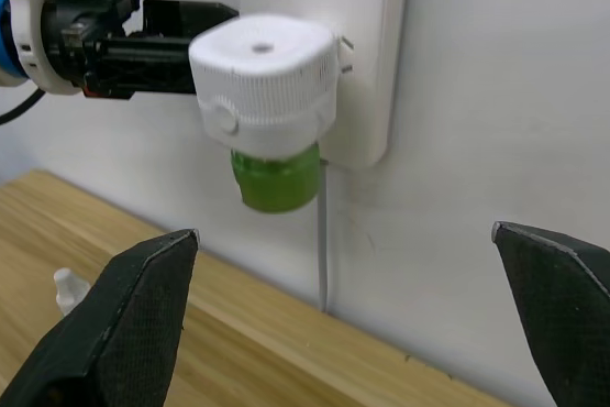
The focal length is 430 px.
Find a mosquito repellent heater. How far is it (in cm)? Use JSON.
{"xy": [268, 81], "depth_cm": 16.2}
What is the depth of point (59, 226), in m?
0.49
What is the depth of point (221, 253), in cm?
44.6
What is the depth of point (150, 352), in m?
0.07
